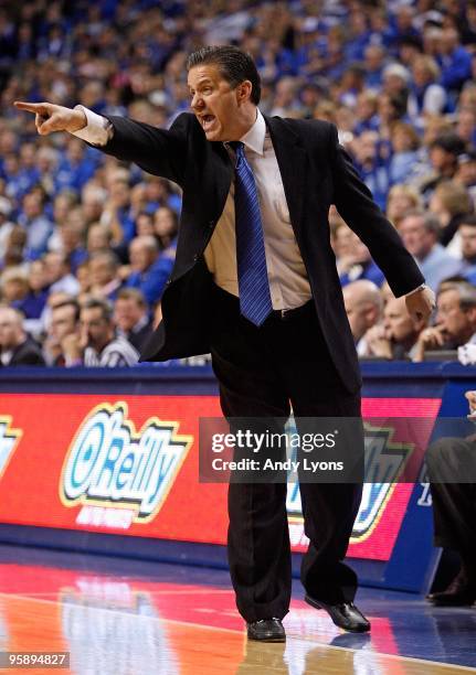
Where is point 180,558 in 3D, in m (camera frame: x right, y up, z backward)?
(-0.32, -1.23, -14.32)

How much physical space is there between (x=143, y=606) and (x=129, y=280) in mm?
10730

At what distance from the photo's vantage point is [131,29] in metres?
39.4

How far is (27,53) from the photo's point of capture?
137 feet

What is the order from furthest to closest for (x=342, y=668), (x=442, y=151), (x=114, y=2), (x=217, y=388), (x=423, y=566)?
1. (x=114, y=2)
2. (x=442, y=151)
3. (x=217, y=388)
4. (x=423, y=566)
5. (x=342, y=668)

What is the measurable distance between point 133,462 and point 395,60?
42.2ft

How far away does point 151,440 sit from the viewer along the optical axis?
14.9 meters

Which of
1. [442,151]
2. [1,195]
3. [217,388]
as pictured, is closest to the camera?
[217,388]

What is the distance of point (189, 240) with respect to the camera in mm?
9055

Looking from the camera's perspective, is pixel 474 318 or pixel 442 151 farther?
pixel 442 151

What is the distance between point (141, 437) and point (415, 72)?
10.2 m

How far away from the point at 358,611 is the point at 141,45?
2776 centimetres

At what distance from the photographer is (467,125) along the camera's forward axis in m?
20.7

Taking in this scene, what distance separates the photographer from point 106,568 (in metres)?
14.0

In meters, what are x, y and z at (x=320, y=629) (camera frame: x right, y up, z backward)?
(0.32, -1.13, -9.94)

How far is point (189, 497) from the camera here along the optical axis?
14.3 m

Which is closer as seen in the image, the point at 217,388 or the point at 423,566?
the point at 423,566

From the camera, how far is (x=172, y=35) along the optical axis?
36969 millimetres

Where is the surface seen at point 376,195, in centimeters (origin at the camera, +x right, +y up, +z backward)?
(118, 122, -2212)

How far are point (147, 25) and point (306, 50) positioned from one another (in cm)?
663

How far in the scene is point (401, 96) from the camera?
23.3 meters

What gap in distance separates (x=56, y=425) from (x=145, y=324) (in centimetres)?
261

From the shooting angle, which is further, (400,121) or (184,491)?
(400,121)
